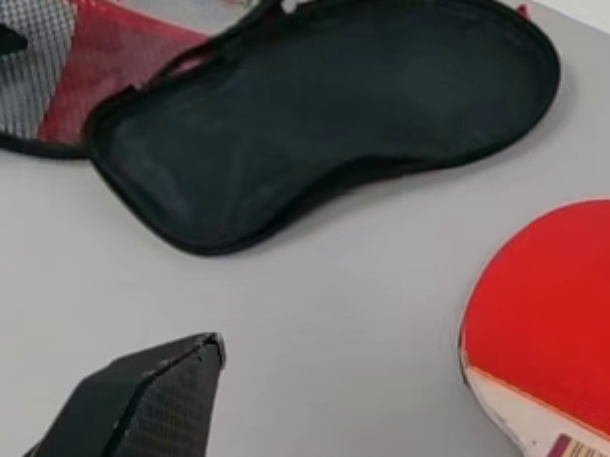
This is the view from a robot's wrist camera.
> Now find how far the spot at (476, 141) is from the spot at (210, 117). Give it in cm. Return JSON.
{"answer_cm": 13.5}
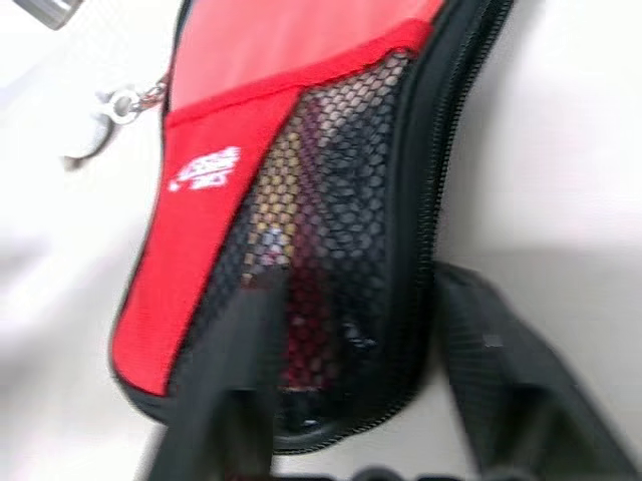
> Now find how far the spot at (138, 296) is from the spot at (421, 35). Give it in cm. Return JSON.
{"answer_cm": 13.0}
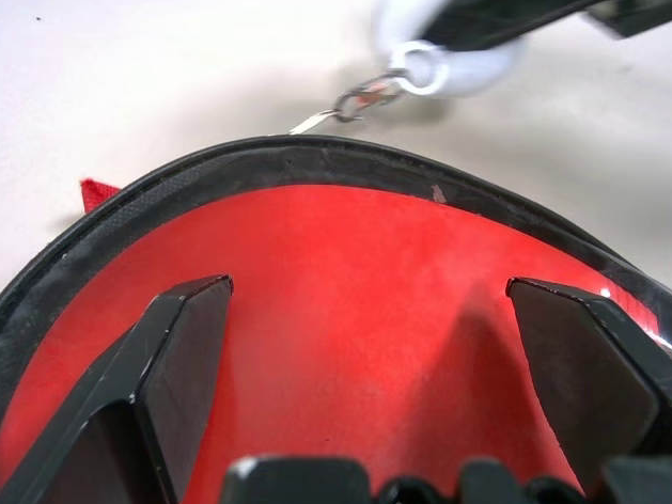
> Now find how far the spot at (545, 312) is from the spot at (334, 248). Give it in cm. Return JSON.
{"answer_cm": 5.5}
